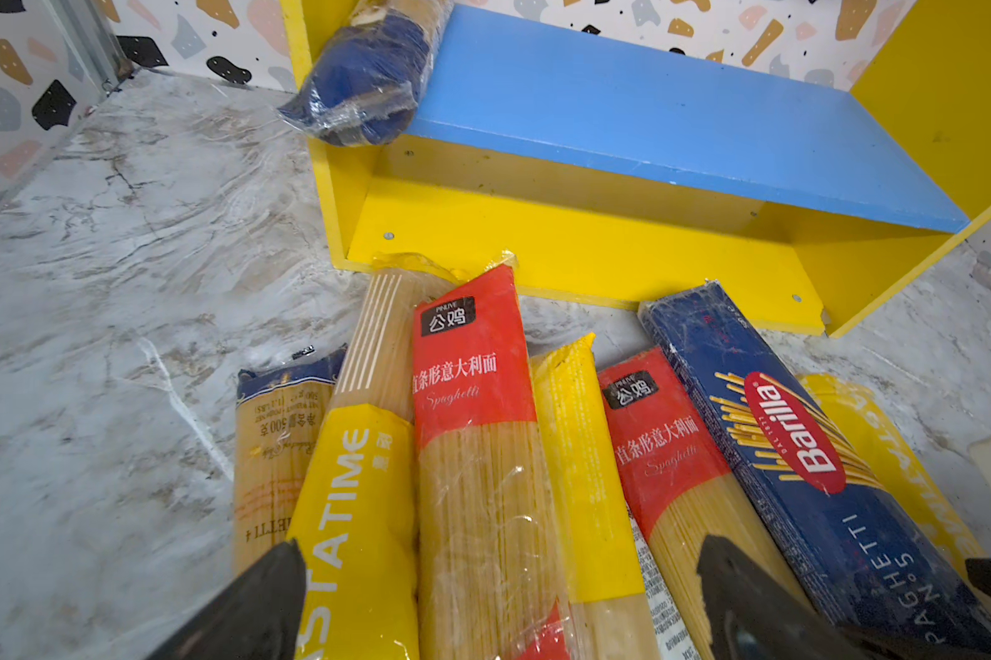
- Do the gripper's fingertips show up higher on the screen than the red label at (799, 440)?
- No
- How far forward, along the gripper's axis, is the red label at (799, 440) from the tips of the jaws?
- 14.9 centimeters
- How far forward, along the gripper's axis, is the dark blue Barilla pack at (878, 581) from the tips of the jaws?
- 8.2 centimeters
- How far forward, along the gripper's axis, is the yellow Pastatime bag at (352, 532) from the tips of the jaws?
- 8.7 centimeters
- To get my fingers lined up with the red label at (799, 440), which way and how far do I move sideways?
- 19.2 centimeters to the right
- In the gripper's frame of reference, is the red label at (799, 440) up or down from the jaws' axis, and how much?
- 9.4 centimeters down
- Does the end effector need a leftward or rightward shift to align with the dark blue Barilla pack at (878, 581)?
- Right
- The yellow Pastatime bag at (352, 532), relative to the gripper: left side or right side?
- Left
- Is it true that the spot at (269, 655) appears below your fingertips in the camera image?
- Yes
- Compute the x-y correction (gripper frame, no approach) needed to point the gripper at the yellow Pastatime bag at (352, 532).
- 7.5 centimeters to the left; 9.3 centimeters down
